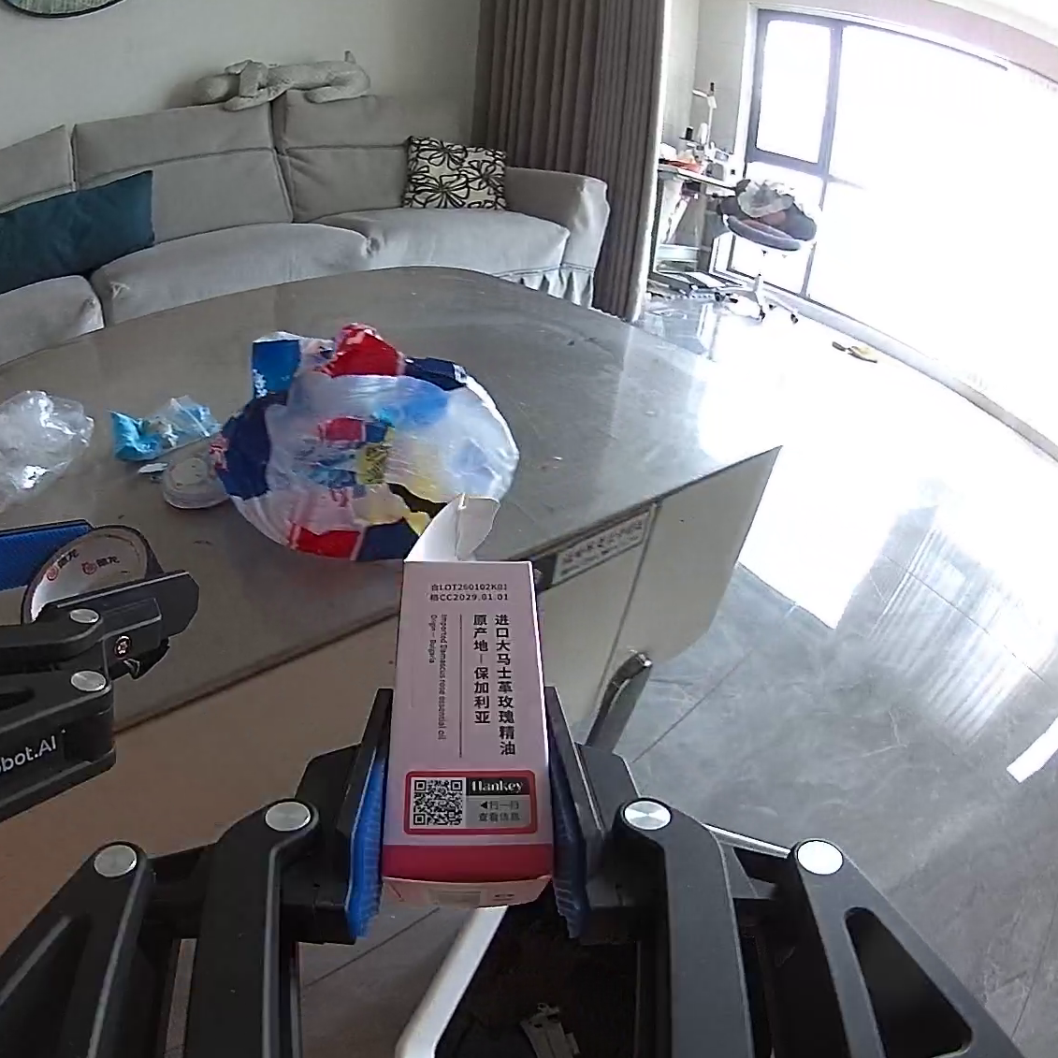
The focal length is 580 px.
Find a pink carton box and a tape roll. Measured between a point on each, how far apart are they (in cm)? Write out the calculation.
Pink carton box: pixel (467, 835), depth: about 8.5 cm
Tape roll: pixel (108, 557), depth: about 14.7 cm
Difference across the image: about 11.6 cm
Depth difference = 14.7 - 8.5 = 6.2 cm
Total distance = sqrt(difference across the image^2 + depth difference^2) = sqrt(11.6^2 + 6.2^2) = 13.2 cm
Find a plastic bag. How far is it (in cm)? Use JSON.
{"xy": [353, 442], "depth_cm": 21.5}
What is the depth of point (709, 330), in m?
2.31
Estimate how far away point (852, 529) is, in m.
1.12
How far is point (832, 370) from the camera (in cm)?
212.0
